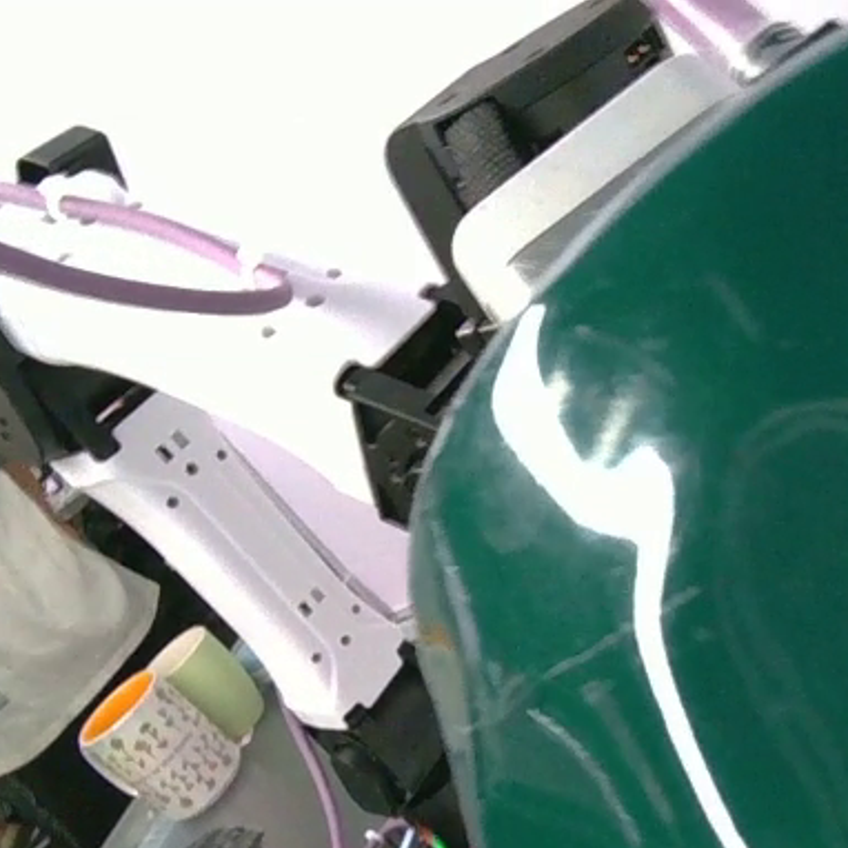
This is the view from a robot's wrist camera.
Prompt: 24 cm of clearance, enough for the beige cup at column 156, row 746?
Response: yep

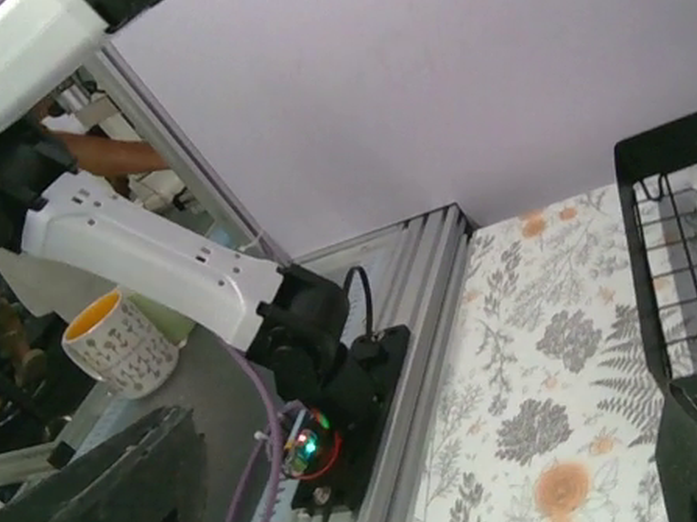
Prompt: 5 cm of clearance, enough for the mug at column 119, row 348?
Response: nope

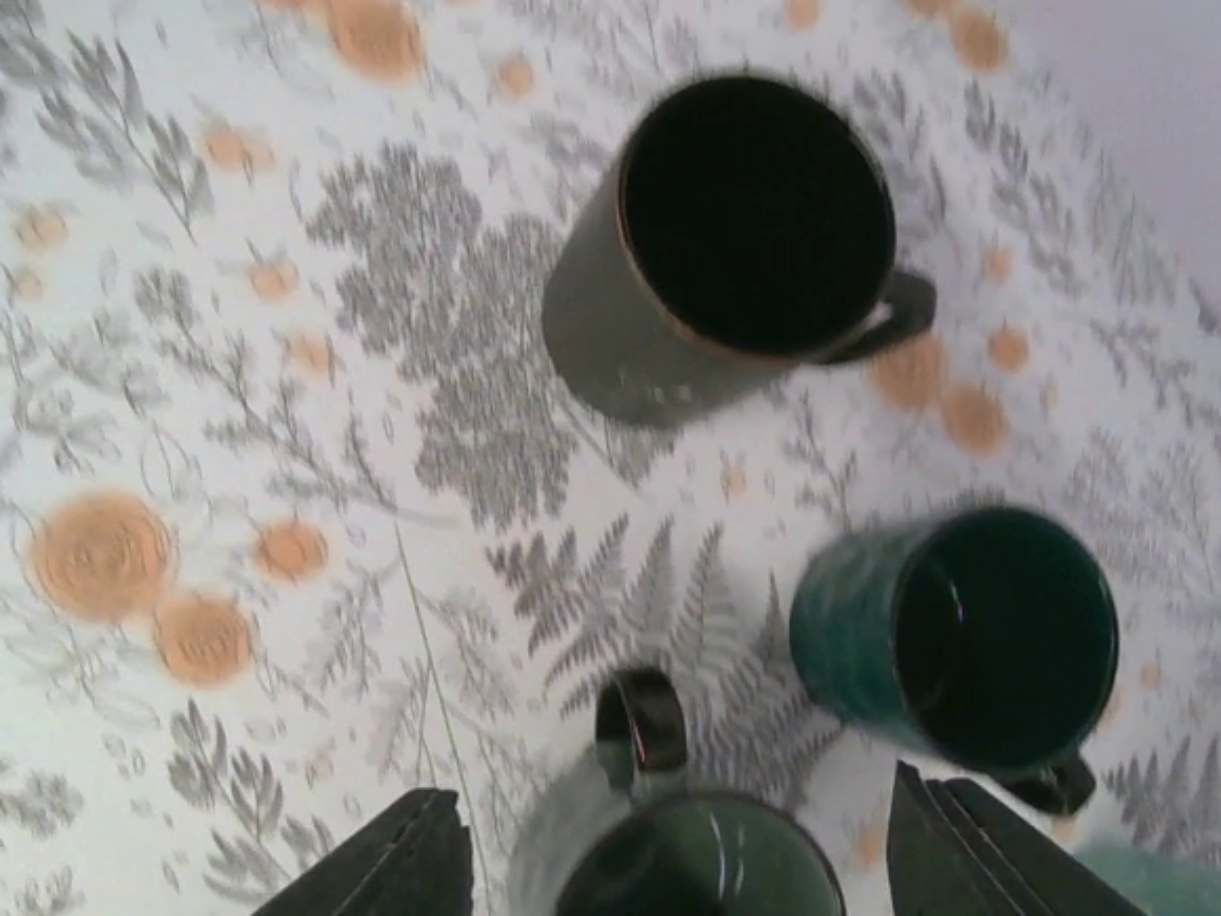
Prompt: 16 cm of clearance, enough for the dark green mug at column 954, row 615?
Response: yep

